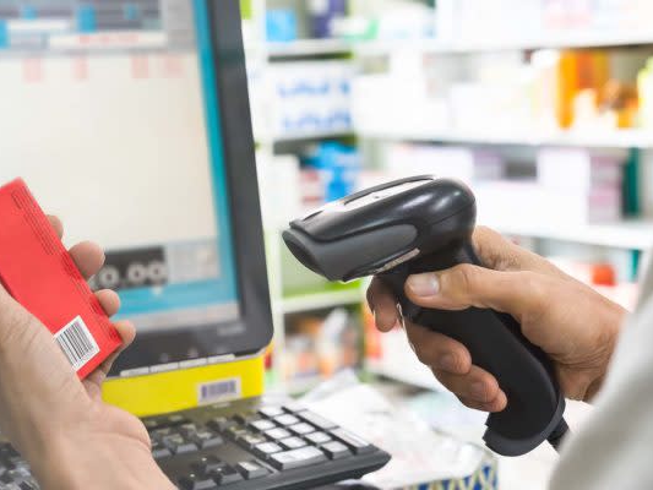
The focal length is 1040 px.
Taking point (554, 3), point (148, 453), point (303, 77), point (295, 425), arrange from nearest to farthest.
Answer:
point (148, 453) → point (295, 425) → point (554, 3) → point (303, 77)

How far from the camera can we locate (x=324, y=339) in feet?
14.3

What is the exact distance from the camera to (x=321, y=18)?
4.30 meters

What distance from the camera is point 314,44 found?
13.8ft

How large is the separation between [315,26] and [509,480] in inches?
133

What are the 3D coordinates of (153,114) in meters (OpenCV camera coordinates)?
(-0.16, -0.12, 0.96)

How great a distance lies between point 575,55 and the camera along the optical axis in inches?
133

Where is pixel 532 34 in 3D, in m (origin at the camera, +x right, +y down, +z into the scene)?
(0.70, -0.71, 3.52)

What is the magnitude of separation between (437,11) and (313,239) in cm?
330

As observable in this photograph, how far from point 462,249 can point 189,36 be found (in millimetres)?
338

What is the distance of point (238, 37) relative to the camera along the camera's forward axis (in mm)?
969

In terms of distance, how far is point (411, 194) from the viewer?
0.76 meters

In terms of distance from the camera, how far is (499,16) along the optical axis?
365 centimetres

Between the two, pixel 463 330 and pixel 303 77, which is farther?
pixel 303 77

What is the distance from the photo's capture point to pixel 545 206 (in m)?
3.48

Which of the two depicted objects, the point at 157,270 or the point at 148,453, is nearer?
the point at 148,453

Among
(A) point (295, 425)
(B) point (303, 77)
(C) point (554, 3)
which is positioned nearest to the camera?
(A) point (295, 425)

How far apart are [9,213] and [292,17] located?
11.6 feet

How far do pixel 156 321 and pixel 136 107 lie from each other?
198 millimetres

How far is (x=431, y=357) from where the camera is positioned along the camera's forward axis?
0.92 metres

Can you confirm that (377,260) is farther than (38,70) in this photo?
No

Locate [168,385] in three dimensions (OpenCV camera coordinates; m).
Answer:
(-0.15, 0.13, 0.97)

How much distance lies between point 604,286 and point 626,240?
0.62ft
